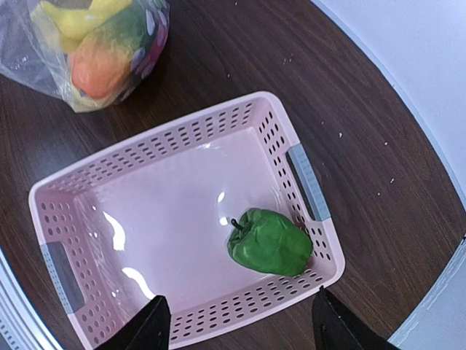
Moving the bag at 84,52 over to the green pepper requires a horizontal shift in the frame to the right.
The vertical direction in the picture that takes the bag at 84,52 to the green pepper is down.
